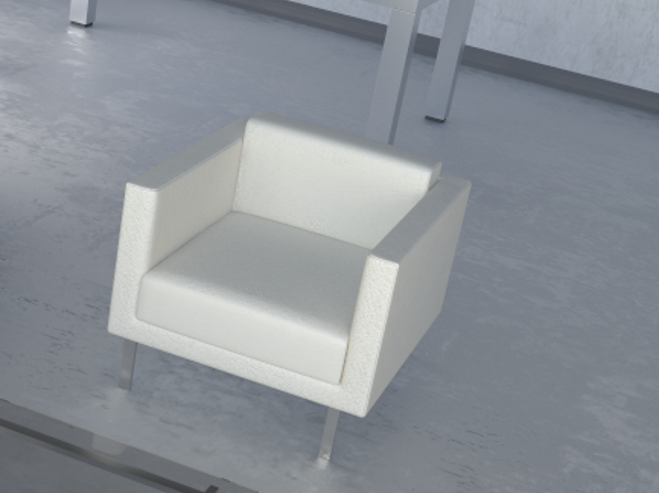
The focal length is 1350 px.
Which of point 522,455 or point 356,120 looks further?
point 356,120

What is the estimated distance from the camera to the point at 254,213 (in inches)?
159

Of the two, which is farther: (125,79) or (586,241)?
(125,79)

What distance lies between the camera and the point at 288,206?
13.1 feet

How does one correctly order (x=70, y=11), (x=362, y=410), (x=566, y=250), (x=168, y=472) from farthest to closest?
(x=70, y=11) → (x=566, y=250) → (x=362, y=410) → (x=168, y=472)

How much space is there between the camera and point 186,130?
5883 millimetres

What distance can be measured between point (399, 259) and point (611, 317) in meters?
1.70

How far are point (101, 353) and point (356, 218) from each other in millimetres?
837

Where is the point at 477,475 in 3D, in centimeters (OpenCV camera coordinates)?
(39, 61, 361)

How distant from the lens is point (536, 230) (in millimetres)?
5503

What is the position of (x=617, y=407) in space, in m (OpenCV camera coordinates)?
(0.88, 0.49, 4.15)

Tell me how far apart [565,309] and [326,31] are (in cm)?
374

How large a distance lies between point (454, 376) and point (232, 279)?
922mm

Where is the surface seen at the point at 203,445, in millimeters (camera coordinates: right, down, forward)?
(-330, 518, 3491)

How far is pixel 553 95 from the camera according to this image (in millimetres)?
7642

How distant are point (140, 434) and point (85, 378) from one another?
1.02ft

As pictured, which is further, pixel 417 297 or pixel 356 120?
pixel 356 120

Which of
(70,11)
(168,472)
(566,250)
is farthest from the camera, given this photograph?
(70,11)

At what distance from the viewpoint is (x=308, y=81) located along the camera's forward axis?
6.98m

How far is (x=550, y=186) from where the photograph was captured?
6.08m

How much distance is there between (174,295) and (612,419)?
143 centimetres

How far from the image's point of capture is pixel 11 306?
402cm

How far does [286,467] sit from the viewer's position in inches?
136
